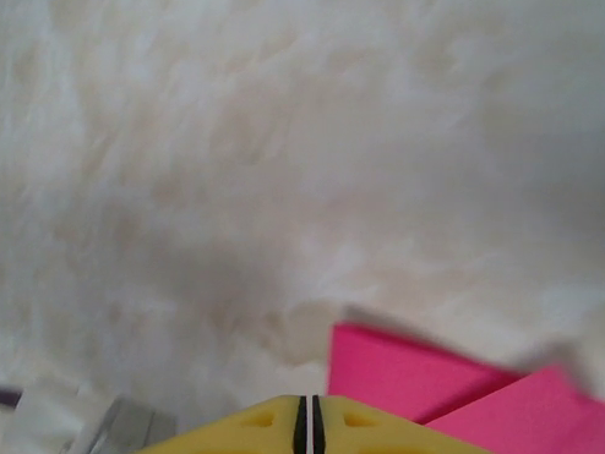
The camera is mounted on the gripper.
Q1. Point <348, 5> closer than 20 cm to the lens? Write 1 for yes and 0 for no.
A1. 1

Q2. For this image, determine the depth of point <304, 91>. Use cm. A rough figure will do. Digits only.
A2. 19

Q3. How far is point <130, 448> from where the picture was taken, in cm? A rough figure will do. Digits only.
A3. 14

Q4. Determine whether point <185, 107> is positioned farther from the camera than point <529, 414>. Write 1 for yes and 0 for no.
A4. 1

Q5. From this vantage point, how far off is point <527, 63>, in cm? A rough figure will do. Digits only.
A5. 13

